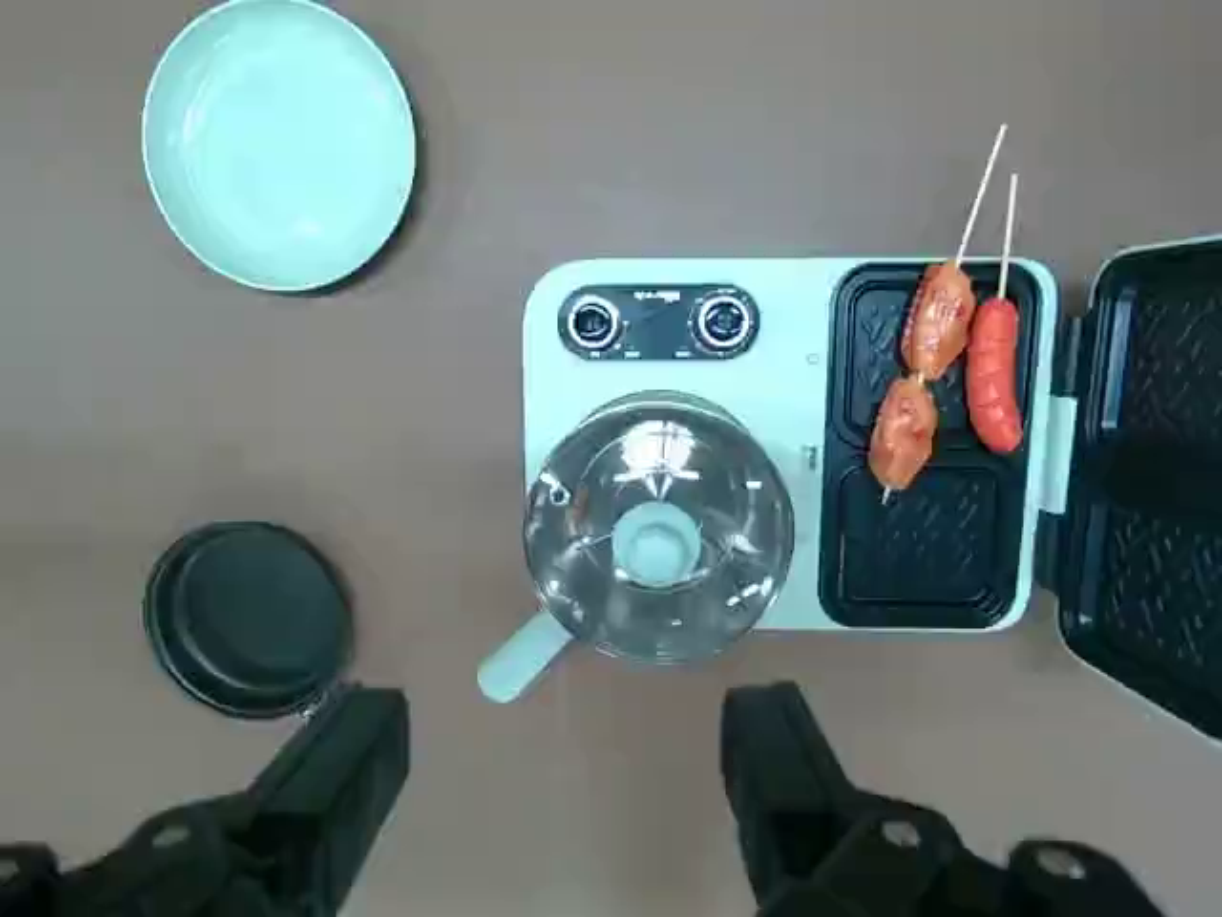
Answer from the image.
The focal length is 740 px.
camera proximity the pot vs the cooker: the pot
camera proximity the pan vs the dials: the dials
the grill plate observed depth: 516mm
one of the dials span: 133mm
